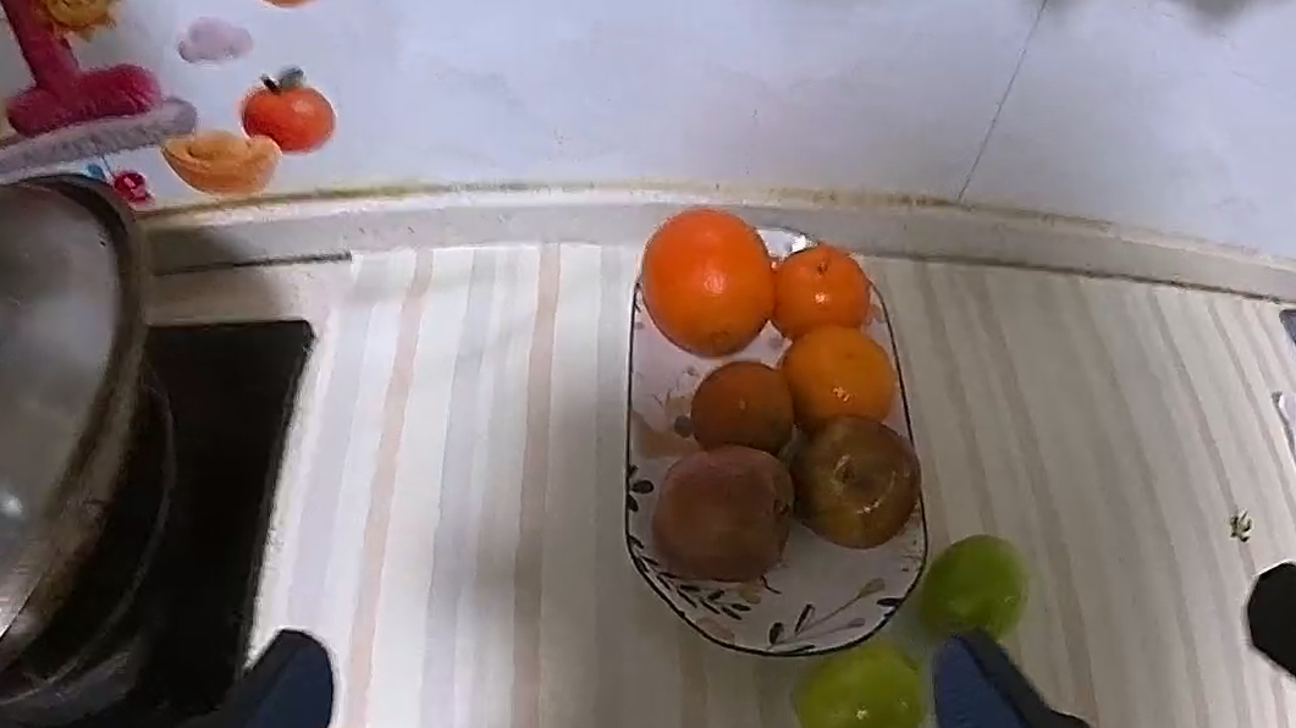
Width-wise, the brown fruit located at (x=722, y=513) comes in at 6.1 cm.
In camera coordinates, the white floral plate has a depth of 36.3 cm.
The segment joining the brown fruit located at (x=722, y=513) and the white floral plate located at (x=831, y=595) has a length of 8.2 cm.
